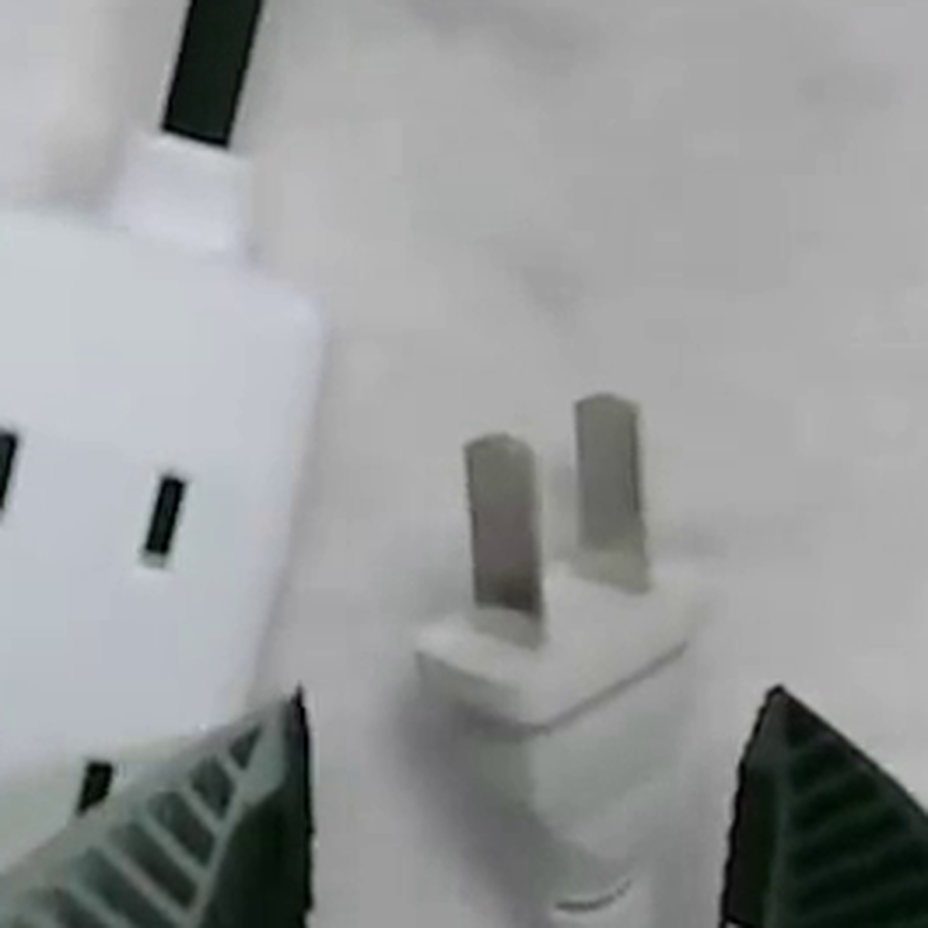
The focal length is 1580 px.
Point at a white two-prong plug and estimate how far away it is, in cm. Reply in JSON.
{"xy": [562, 663], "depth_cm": 13.1}
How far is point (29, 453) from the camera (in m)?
0.127
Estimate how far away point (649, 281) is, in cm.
13.3
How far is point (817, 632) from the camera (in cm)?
13.9
